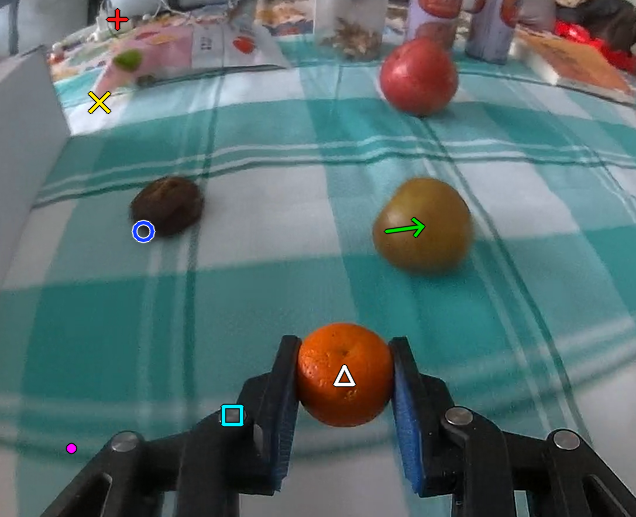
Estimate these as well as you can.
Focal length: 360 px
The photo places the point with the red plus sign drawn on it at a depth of 788 millimeters.
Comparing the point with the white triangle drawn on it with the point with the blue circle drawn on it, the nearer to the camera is the point with the white triangle drawn on it.
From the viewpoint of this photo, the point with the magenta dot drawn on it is 118 millimeters away.
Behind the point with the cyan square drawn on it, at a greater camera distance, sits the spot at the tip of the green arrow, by 76 millimeters.
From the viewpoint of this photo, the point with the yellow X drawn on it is 315 millimeters away.
